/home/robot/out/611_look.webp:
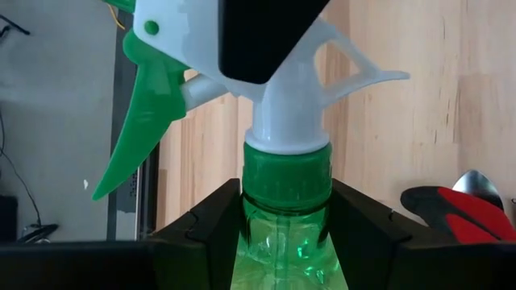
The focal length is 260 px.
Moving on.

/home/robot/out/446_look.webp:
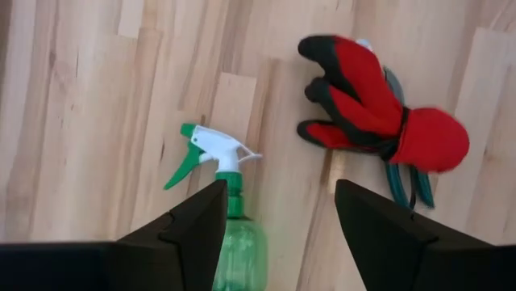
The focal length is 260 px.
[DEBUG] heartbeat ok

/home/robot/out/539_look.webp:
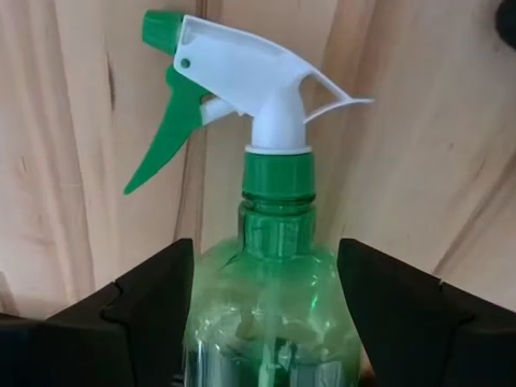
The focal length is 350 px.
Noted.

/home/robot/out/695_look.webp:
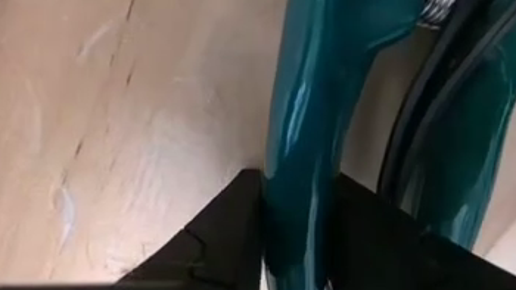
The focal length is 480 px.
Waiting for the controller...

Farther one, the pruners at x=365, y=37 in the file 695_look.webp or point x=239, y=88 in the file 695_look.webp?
Point x=239, y=88 in the file 695_look.webp
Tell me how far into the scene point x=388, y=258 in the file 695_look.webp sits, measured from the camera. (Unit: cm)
Approx. 6.8 centimeters
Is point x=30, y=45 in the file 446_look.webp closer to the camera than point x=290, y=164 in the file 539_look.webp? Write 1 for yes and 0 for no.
0
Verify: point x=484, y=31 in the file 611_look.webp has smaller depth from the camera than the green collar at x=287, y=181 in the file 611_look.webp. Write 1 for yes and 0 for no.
0
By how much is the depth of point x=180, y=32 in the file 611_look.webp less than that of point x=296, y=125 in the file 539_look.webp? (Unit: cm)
7.0 centimeters
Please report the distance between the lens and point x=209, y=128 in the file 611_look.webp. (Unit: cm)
Approx. 37.4 centimeters
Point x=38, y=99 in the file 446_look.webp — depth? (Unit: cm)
Approx. 29.0 centimeters
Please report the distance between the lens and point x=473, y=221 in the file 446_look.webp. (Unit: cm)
Approx. 31.0 centimeters
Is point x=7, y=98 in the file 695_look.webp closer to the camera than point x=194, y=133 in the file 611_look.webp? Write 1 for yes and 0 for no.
1
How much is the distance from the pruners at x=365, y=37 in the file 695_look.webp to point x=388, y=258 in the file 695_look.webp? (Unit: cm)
Approx. 3.3 centimeters
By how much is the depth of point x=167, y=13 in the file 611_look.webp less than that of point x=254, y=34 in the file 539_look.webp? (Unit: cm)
6.3 centimeters
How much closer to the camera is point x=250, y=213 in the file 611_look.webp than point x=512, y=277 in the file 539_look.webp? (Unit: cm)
11.6 centimeters
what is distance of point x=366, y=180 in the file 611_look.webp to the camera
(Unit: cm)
Approx. 30.1 centimeters
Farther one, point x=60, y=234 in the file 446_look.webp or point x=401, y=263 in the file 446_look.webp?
Point x=60, y=234 in the file 446_look.webp
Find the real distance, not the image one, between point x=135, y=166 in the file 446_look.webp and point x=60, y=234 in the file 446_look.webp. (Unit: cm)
Approx. 12.2 centimeters
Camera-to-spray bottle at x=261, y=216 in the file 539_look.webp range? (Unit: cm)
Approx. 13.9 centimeters
